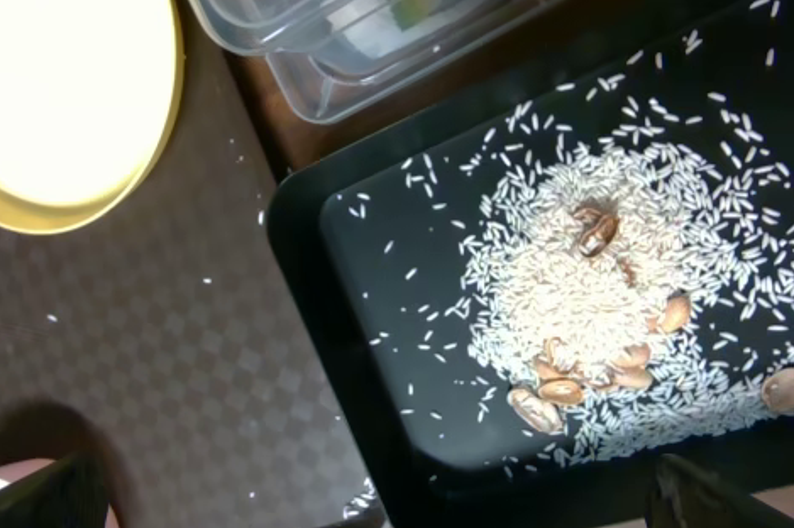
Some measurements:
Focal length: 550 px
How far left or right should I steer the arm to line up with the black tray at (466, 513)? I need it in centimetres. Right 4.8 cm
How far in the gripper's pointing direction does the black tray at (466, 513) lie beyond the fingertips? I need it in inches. 5.3 in
